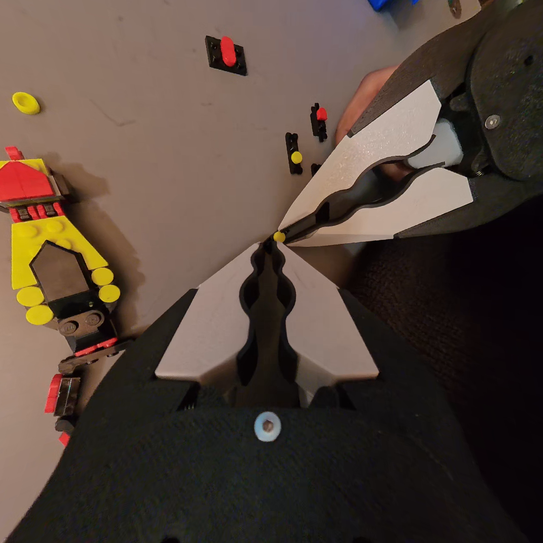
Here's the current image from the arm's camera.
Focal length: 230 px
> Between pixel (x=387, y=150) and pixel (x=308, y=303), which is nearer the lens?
pixel (x=308, y=303)
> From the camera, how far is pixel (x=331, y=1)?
about 18.9 cm
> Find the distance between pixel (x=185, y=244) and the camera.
about 13.2 cm
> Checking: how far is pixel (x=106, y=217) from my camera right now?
about 11.4 cm
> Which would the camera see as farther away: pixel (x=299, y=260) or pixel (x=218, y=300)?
pixel (x=299, y=260)
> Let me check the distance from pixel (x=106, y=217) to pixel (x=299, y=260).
about 9.9 cm
